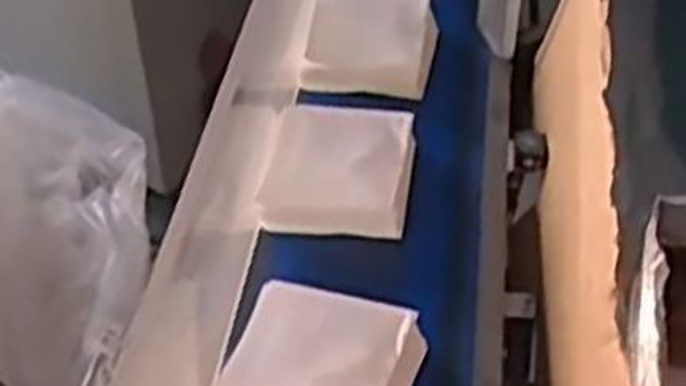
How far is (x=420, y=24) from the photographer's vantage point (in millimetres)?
906

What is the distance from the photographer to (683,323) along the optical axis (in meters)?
0.612

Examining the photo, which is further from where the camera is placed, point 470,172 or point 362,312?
point 470,172

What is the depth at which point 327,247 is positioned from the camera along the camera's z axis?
74.2cm

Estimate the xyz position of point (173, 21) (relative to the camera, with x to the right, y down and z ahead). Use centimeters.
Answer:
(-26.5, -26.9, 186.1)

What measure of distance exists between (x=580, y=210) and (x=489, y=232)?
0.310 ft

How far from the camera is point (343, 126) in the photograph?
801 millimetres

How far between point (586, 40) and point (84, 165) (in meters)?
0.545

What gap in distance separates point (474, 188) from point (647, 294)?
0.805ft

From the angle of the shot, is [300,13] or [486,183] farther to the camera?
[300,13]

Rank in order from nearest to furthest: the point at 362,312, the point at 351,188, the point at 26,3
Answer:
the point at 362,312 → the point at 351,188 → the point at 26,3

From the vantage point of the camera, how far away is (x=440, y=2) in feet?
3.312

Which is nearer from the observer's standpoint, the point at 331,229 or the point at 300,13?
the point at 331,229

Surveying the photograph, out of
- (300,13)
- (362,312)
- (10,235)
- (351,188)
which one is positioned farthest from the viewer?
(10,235)

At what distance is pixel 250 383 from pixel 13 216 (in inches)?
19.04

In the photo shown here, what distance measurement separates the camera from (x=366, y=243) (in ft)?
2.429

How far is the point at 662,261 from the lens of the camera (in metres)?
0.595

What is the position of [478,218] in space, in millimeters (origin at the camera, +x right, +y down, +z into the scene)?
(92, 17, 796)

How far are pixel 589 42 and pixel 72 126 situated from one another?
0.561 m

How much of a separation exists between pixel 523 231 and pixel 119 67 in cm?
125.6

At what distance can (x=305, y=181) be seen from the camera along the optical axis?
0.768 meters

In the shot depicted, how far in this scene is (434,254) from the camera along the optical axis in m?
0.740

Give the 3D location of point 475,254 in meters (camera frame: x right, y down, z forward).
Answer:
(0.086, 0.040, 0.761)
